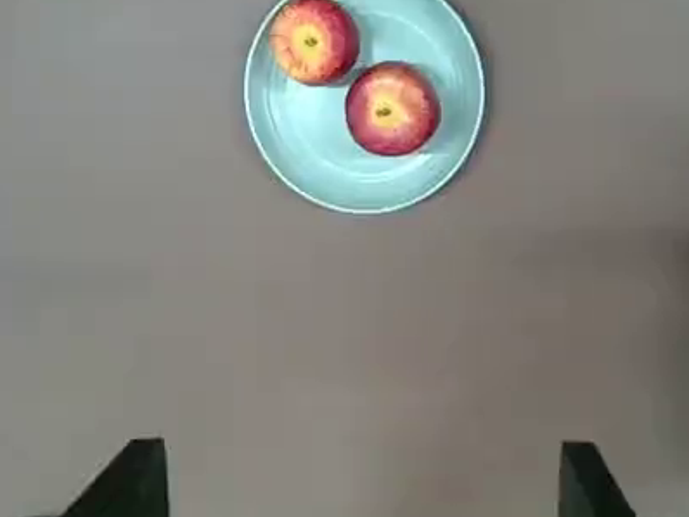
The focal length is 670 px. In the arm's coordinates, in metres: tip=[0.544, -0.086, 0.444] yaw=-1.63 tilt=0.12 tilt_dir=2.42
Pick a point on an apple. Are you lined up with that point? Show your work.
Apple: at (393, 113)
Going straight down, the gripper lands at: (436, 186)
Offset right in the image ≈ -0.032 m
Offset up in the image ≈ 0.062 m
Image right, in the arm's axes = (cos(yaw), sin(yaw)) = (cos(-1.63), sin(-1.63)) = (-0.059, -0.998)
Image up, in the arm's axes = (-sin(yaw), cos(yaw)) = (0.998, -0.059)
Move = offset right · image right + offset up · image up = -0.032 · (-0.059, -0.998) + 0.062 · (0.998, -0.059) = (0.064, 0.028) m
New position = tip + move = (0.544, -0.086) + (0.064, 0.028) = (0.608, -0.058) m
Length of the move = √(0.064² + 0.028²) = 0.070 m
Lined up (within 0.02 m)? 0.070 ≥ 0.02, so no
